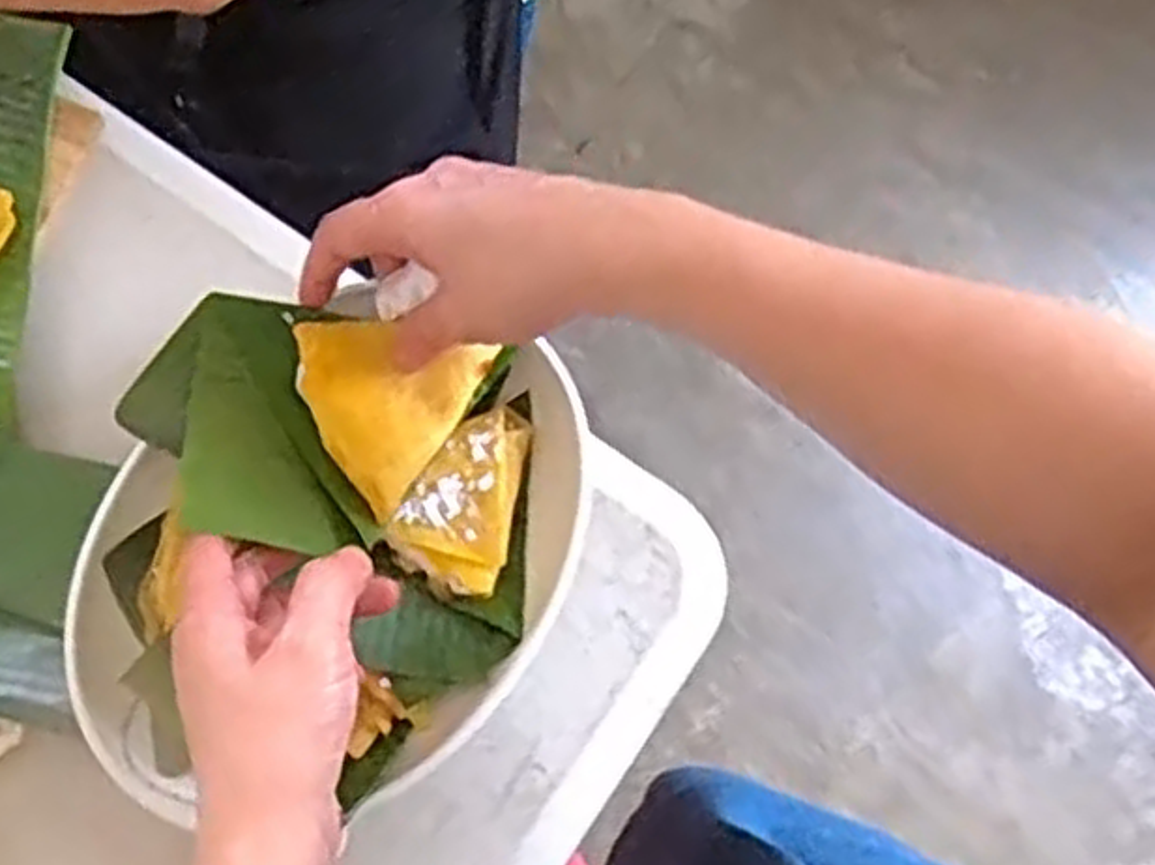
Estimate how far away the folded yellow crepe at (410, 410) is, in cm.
51.8
